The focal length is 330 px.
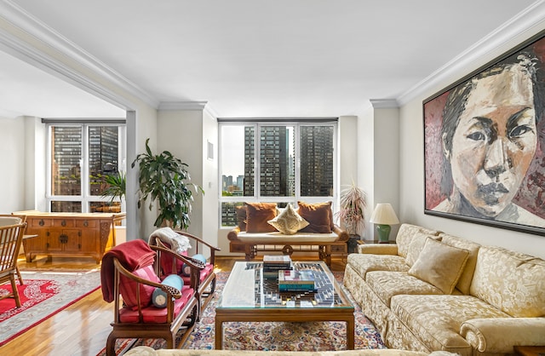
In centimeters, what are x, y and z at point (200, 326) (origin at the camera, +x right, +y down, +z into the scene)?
(-68, 140, 309)

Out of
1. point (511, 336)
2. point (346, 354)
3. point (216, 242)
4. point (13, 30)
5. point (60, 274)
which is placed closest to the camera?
point (346, 354)

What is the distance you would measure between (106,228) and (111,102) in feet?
8.08

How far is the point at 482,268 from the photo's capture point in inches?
104

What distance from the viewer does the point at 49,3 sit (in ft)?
7.50

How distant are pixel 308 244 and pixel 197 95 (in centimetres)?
283

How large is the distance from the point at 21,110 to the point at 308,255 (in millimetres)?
5634

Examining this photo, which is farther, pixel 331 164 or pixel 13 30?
pixel 331 164

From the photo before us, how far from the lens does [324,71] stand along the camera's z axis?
3703 millimetres

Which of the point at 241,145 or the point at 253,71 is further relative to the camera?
the point at 241,145

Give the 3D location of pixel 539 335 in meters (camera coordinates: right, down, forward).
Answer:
(1.49, 0.88, 1.83)

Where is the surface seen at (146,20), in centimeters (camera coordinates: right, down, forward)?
(-97, -121, 251)

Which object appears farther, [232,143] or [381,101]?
[232,143]

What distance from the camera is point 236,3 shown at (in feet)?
7.52

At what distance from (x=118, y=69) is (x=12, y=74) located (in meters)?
1.39

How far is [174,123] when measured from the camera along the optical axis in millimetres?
5145

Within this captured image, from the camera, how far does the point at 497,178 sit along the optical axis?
109 inches

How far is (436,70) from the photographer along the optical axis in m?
3.66

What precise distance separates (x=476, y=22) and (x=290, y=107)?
3109mm

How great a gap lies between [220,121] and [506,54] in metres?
4.61

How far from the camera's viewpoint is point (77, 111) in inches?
229

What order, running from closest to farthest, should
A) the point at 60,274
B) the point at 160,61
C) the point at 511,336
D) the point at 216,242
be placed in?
the point at 511,336 < the point at 160,61 < the point at 60,274 < the point at 216,242

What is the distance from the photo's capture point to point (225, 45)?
2979 millimetres
